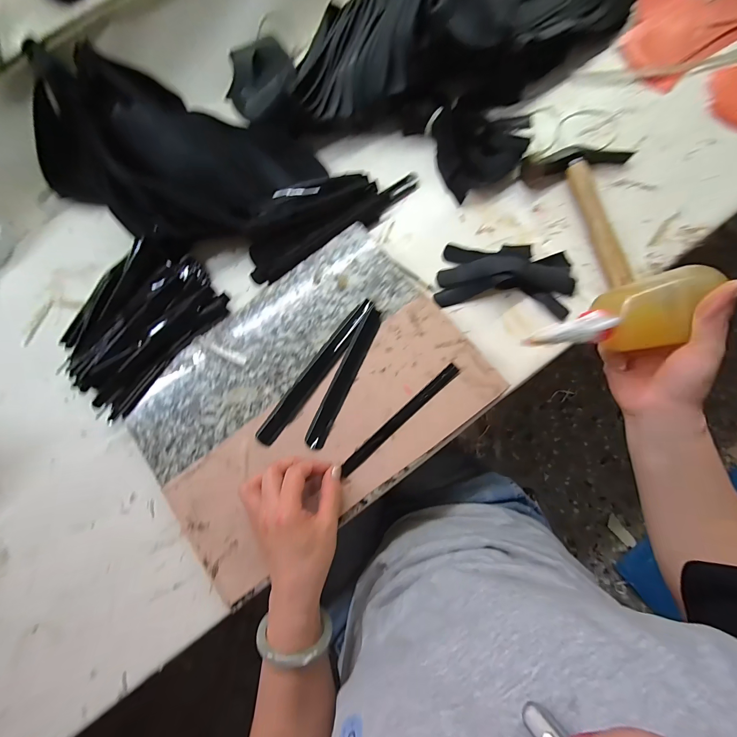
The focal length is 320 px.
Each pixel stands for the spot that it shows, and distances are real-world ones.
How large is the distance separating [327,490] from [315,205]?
13.83 inches

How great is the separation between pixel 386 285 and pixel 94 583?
0.495 metres

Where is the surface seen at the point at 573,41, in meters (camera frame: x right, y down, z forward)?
(0.279, -0.446, 0.436)

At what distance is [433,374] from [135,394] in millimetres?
358

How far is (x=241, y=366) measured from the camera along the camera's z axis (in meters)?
0.382

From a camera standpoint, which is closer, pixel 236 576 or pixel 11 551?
pixel 236 576

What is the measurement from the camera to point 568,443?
1.042 meters

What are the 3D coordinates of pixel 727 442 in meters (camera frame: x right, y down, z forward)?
(1.131, 0.232, 1.012)

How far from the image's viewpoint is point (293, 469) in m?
0.319

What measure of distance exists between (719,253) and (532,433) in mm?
1010

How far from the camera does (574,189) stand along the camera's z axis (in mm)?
413

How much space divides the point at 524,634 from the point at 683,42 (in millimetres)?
749

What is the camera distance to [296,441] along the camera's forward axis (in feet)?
1.169

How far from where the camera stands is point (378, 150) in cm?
46.3

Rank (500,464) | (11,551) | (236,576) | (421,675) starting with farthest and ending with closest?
(500,464)
(11,551)
(236,576)
(421,675)

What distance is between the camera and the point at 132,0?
43.4cm

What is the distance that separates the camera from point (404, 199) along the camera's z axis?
1.453ft

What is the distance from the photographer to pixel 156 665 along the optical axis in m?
0.345

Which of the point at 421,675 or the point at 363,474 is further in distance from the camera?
the point at 363,474

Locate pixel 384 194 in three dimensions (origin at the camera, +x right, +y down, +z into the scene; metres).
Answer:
(0.021, -0.239, 0.437)

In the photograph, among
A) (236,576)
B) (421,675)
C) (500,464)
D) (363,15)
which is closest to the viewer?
(421,675)

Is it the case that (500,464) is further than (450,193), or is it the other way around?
(500,464)

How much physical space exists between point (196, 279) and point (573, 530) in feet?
3.894
